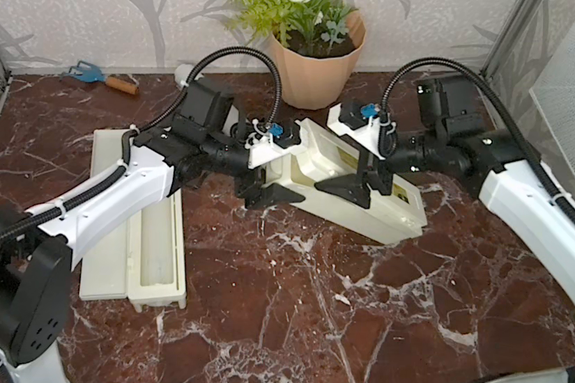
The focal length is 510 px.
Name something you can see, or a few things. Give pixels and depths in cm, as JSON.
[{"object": "blue garden trowel", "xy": [81, 71], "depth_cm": 124.4}]
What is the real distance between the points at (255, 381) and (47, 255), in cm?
49.7
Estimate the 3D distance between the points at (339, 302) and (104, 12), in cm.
76.6
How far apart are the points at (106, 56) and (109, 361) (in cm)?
69.0
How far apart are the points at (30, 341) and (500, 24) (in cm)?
115.1
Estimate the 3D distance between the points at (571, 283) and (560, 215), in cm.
6.3
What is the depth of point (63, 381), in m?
0.631
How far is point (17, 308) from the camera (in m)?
0.465
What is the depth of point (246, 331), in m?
0.853
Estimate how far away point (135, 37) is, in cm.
119.9
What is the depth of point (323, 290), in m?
0.896
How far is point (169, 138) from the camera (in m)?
0.672
